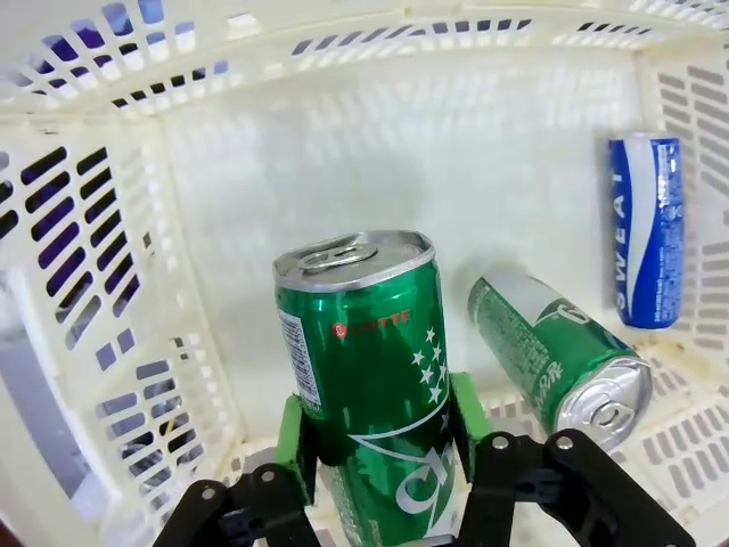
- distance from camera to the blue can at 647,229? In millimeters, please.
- Its depth is about 221 mm.
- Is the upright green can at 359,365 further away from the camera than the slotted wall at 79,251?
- no
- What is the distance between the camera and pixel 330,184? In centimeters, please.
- It's 24.4 cm away.
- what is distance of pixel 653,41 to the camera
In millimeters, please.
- Pixel 653,41 sits about 189 mm away.
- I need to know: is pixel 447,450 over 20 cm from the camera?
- no
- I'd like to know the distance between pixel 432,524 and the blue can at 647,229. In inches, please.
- Around 8.6 in.
